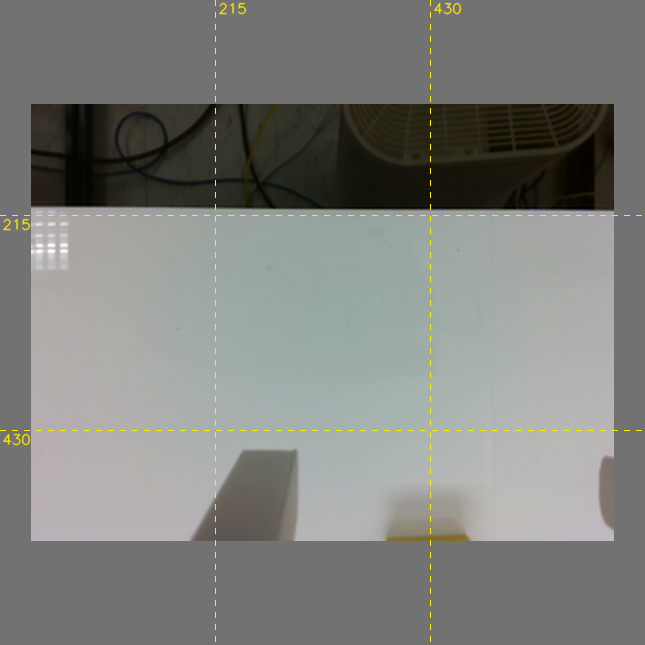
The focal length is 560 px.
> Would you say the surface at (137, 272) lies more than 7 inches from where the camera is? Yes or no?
Yes
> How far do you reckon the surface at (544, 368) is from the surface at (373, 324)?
The surface at (544, 368) and the surface at (373, 324) sit about 4.3 inches from each other.
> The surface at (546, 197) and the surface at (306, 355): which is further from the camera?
Looking at the surface at (546, 197) and the surface at (306, 355), the one further back is the surface at (546, 197).
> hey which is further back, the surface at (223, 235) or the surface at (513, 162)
From the camera's viewpoint, the farther of the surface at (223, 235) and the surface at (513, 162) is the surface at (513, 162).
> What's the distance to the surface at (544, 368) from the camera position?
The camera is separated from the surface at (544, 368) by 13.9 inches.
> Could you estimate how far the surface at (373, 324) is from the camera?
The distance between the lens and the surface at (373, 324) is 13.9 inches.
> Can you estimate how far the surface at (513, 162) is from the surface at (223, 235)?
A string stretched from the surface at (223, 235) to the surface at (513, 162) would measure 27.0 inches.
